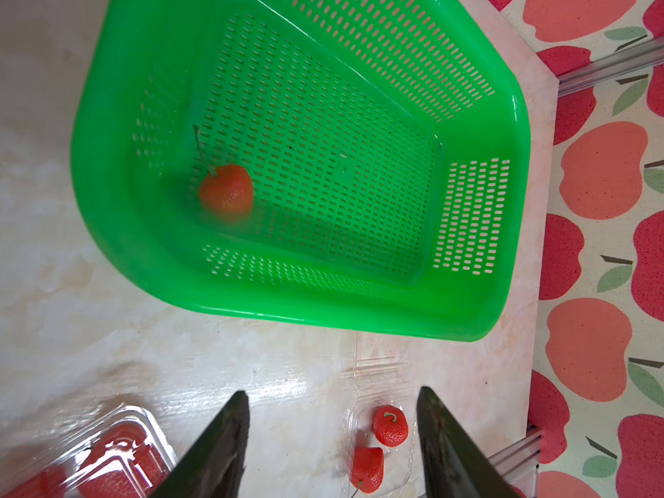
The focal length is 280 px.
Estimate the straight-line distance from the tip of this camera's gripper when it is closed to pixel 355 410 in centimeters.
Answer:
26.2

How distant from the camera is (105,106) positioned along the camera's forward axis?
4.46 inches

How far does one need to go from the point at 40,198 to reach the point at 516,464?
0.797m

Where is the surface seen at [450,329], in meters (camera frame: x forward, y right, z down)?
(0.256, 0.108, 0.069)

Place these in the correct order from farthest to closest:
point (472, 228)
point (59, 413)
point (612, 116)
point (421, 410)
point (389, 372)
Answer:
point (612, 116) → point (389, 372) → point (472, 228) → point (59, 413) → point (421, 410)

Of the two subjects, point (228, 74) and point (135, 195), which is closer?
point (135, 195)

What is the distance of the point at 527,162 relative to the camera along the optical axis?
31.2 cm

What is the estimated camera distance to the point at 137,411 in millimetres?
208

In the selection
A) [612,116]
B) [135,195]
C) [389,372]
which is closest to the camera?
[135,195]

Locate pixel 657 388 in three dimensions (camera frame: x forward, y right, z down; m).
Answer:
(0.491, 0.566, 0.226)

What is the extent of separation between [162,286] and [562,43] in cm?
77.3

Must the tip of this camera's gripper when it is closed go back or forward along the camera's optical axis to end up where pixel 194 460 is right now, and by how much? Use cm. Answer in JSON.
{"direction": "back", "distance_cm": 3.0}

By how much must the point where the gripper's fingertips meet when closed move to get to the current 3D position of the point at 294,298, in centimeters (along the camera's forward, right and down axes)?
(7.3, -2.2, -2.1)

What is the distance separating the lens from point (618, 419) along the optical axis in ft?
1.729

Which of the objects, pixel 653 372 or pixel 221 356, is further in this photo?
pixel 653 372

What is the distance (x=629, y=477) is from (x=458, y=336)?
1.886 ft

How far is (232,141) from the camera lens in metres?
0.229

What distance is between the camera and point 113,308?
19.7 cm

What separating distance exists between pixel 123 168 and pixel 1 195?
0.112m

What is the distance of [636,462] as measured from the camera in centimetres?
50.4

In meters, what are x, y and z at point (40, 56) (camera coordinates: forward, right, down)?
(0.170, -0.181, -0.112)

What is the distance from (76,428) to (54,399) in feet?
0.081

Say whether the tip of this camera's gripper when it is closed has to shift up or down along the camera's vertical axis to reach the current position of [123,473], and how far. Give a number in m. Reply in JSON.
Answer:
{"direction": "down", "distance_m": 0.082}

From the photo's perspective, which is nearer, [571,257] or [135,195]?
[135,195]

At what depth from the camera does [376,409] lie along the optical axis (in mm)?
343

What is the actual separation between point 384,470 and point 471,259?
0.269m

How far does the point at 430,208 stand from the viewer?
366 mm
